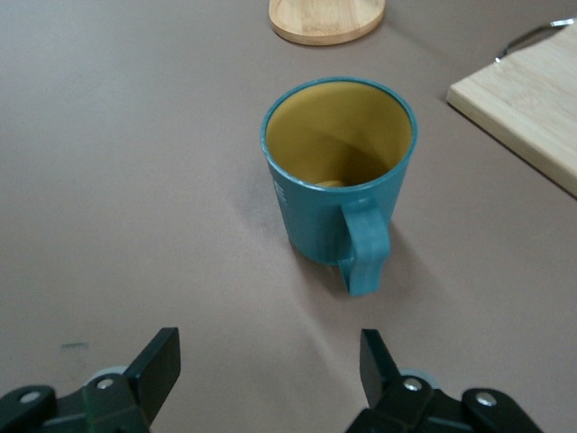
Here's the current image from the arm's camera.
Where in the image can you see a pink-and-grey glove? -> not in this picture
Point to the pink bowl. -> not found
